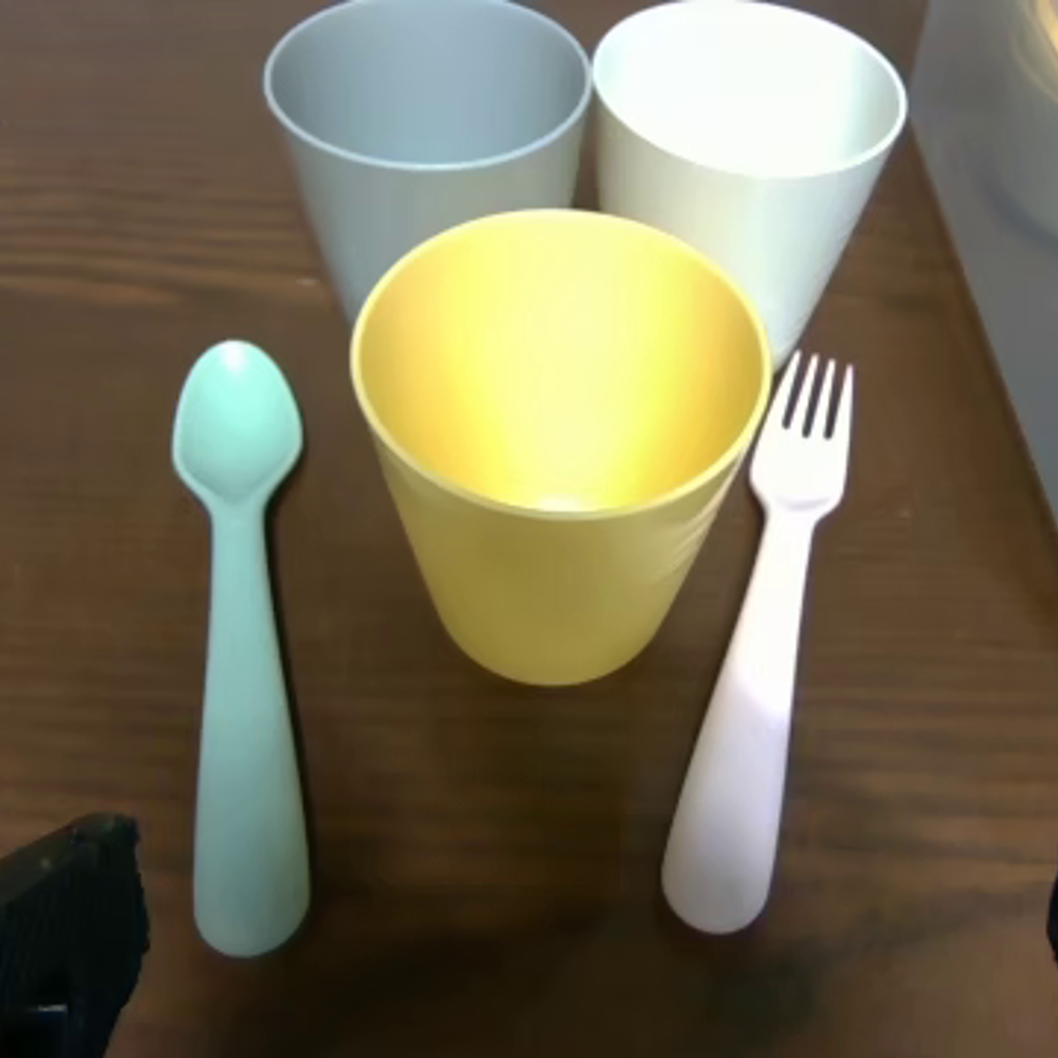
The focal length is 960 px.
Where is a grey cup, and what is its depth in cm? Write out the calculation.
Position in the image: (424, 89)
Endpoints: (298, 179), (589, 77)
Span in pixels = √((589 − 298)² + (179 − 77)²) = 308 px
Real span ≈ 7.3 cm
Depth = focal length × real span / span in pixels = 960 × 7.3 / 308 = 22.8 cm
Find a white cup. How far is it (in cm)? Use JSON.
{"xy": [750, 101], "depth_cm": 25.8}
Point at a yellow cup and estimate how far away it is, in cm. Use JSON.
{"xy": [556, 342], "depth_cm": 20.8}
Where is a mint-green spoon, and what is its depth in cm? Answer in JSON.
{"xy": [236, 415], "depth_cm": 25.0}
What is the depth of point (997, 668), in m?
0.233
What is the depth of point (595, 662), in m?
0.216
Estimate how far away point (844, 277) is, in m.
0.315
